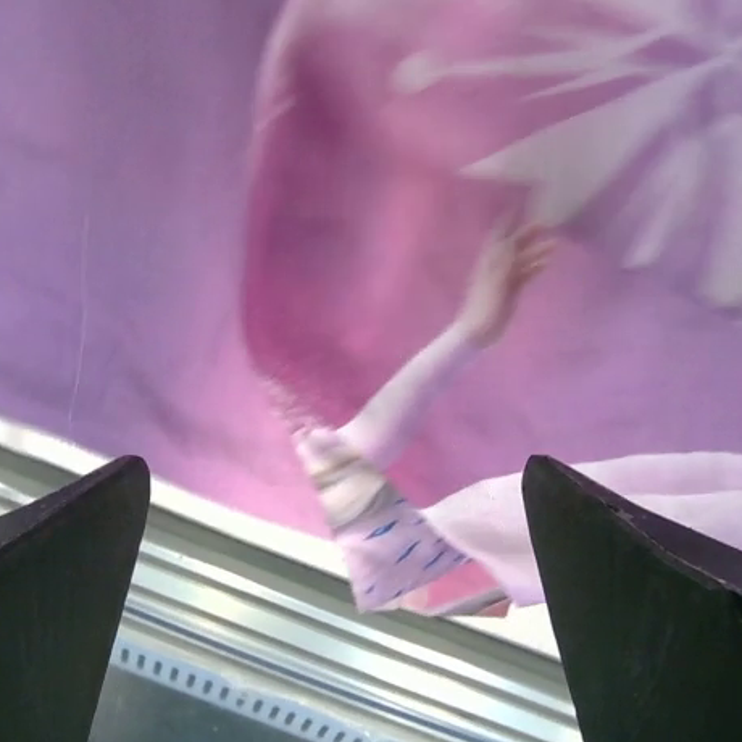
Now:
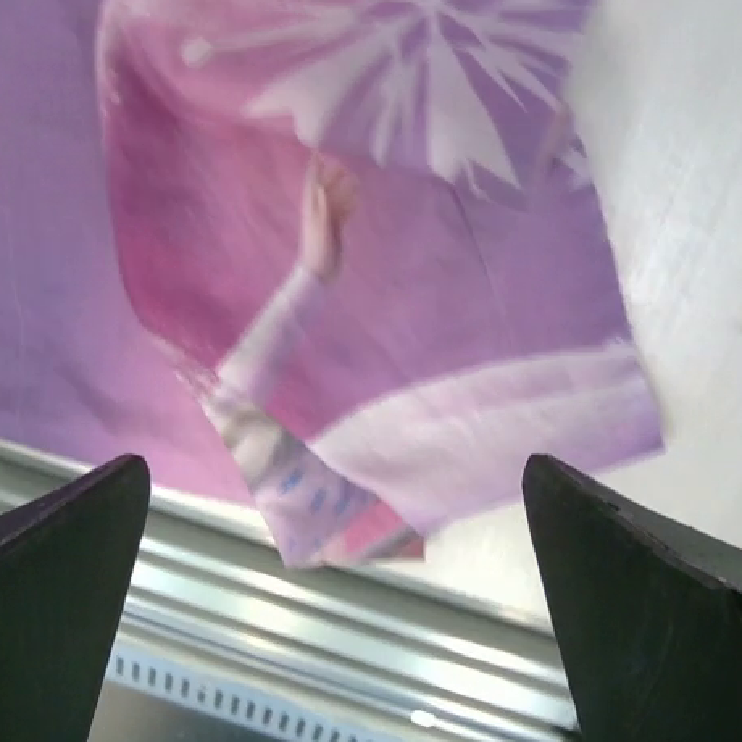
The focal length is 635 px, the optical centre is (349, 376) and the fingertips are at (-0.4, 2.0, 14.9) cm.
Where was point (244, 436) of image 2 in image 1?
[339, 480]
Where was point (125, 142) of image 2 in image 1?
[280, 166]
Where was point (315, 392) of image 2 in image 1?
[440, 457]
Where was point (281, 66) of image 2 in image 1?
[524, 111]
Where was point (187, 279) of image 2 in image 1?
[319, 322]
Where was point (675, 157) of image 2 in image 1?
out of view
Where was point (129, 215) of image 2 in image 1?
[264, 246]
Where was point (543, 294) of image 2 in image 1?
[726, 396]
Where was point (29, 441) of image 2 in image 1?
[80, 444]
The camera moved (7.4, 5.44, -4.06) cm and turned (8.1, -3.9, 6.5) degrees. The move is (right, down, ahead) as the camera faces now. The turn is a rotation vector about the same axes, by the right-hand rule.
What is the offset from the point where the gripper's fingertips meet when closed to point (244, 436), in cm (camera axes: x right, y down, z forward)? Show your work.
In image 1: (339, 480)
Lens distortion: small
With the camera's turn undone = (339, 480) rotated by (-8.1, 3.9, -6.5) degrees = (400, 573)
Parallax in x = 400 - 244 = 156 px
Pixels from centre = 400 - 349 = 51 px
Depth = (focal length * move right - pixels from centre * move ahead) / parallax = (635 * 7.4 - 51 * (-4.06)) / 156 = (4699 - (-207.06)) / 156 = 4906.06 / 156 = 31.4 cm
Right of the camera = (x - centre x) * depth / focal length = (244 - 349) * 31.4 / 635 = -5.2 cm
Down from the camera = (y - centre y) * depth / focal length = (436 - 376) * 31.4 / 635 = 3.0 cm
From the fingertips = (right, down, depth) - fingertips = (-5.2, 3.0, 31.4) - (-0.4, 2.0, 14.9) = (-4.8, 1.0, 16.5) cm
Is that point where the fingertips would close? no
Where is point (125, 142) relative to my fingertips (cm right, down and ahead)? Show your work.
In image 1: (280, 166)
Lens distortion: small
With the camera's turn undone = (280, 166) rotated by (-8.1, 3.9, -6.5) degrees = (308, 269)
Parallax in x = 308 - 125 = 183 px
Pixels from centre = 308 - 349 = -41 px
Depth = (focal length * move right - pixels from centre * move ahead) / parallax = (635 * 7.4 - (-41) * (-4.06)) / 183 = (4699 - 166.46) / 183 = 4532.54 / 183 = 24.8 cm
Right of the camera ≈ -8.9 cm
Down from the camera ≈ -9.2 cm
From the fingertips = (right, down, depth) - fingertips = (-8.9, -9.2, 24.8) - (-0.4, 2.0, 14.9) = (-8.5, -11.2, 9.9) cm
Is that point where the fingertips would close? no
